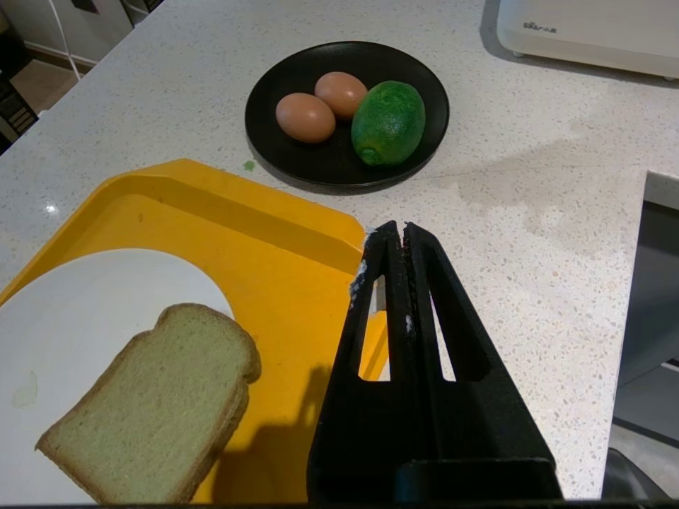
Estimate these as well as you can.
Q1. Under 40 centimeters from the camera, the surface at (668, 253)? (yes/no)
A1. no

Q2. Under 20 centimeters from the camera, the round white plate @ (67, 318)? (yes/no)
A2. no

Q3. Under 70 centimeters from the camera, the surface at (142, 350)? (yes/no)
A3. yes

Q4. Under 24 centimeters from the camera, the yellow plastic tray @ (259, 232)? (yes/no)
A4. no

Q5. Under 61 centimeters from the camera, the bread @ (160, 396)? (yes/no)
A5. yes

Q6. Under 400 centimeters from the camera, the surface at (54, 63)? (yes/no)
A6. yes

